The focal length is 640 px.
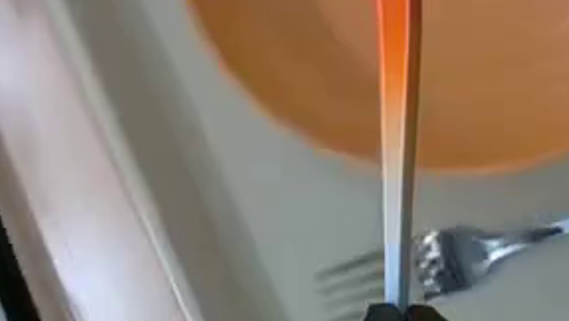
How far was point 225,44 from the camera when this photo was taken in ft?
0.886

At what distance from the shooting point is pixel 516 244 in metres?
0.235

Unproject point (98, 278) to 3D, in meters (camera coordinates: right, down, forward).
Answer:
(-0.098, 0.063, 0.346)

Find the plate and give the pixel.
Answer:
(544, 2)

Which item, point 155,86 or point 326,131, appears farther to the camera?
point 155,86

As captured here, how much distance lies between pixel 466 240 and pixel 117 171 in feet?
0.613

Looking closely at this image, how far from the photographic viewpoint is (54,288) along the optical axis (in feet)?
1.186

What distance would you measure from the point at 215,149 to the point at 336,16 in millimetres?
85

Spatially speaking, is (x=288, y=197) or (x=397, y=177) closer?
(x=397, y=177)

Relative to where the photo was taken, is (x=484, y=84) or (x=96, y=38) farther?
(x=96, y=38)

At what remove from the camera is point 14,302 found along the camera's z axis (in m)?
0.365

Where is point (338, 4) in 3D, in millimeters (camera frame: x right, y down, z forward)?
(23, -65, 276)

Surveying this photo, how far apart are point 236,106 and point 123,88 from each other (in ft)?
0.188

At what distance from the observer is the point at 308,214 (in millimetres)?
282

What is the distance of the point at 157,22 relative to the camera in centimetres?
33.4

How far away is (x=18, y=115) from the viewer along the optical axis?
38.5cm

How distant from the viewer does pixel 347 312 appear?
268 millimetres

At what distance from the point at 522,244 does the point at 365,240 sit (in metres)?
0.065
